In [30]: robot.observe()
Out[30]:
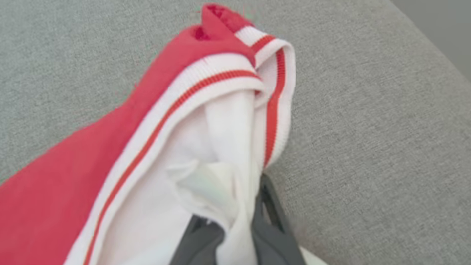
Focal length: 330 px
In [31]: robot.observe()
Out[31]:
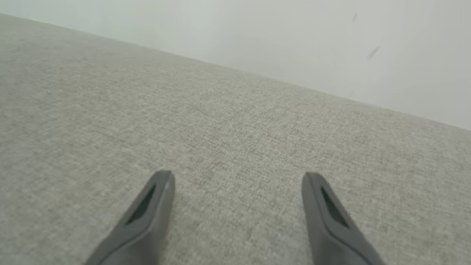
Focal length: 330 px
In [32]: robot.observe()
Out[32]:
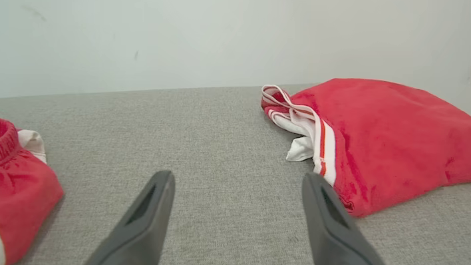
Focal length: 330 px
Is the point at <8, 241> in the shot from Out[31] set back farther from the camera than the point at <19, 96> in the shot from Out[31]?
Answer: No
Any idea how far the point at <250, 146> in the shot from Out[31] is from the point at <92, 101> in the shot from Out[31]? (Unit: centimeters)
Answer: ~9.4cm
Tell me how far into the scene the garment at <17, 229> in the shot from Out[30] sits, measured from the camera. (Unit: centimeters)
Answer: ~16.3cm
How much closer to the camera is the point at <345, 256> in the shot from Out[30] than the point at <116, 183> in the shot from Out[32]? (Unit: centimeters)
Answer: 9.4cm
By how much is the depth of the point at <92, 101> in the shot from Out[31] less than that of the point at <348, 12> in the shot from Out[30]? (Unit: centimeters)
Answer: 4.2cm
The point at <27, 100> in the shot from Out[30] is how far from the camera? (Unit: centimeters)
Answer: ~21.6cm
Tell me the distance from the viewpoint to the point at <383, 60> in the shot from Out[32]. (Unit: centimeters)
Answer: ~67.2cm
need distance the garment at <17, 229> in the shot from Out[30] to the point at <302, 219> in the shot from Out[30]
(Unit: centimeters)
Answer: ~14.3cm
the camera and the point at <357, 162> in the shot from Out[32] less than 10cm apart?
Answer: No
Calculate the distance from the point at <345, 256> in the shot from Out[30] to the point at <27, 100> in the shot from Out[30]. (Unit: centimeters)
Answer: ~21.5cm
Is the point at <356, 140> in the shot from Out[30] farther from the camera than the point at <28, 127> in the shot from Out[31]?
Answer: Yes
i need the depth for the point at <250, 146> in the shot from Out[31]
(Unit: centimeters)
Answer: ~16.3cm
